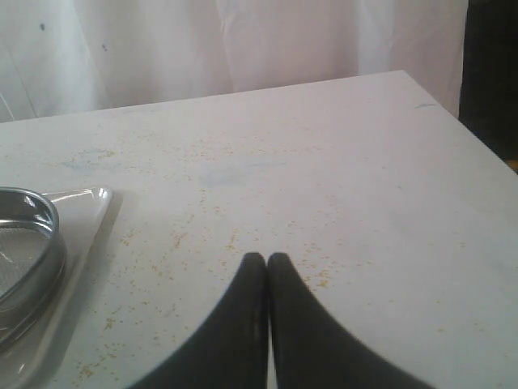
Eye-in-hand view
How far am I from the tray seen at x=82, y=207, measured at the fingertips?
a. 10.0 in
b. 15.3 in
b

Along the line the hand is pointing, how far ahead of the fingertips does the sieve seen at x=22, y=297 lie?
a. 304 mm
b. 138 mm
b

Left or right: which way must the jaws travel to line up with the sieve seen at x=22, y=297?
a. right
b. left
b

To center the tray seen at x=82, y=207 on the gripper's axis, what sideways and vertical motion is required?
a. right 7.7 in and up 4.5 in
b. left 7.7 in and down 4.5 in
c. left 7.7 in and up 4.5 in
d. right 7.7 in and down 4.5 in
b

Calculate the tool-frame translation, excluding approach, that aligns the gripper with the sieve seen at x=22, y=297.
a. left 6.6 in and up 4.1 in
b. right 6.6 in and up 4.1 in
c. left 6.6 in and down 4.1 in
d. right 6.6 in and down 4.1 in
c

